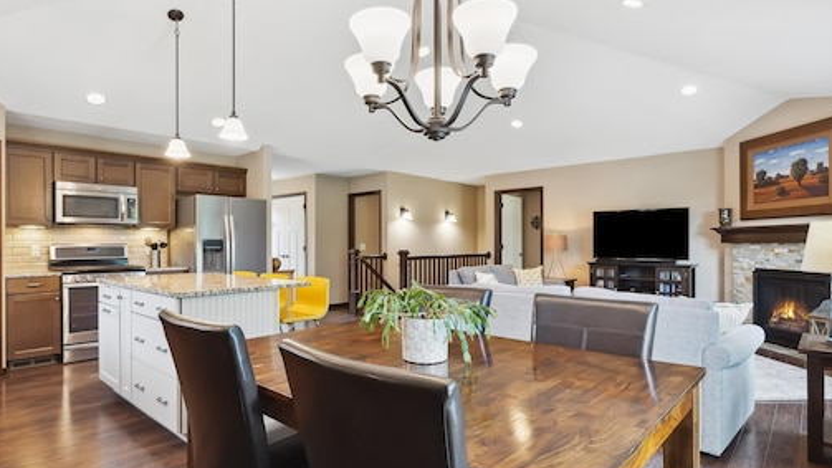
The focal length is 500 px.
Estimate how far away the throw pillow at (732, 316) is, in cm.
295.7
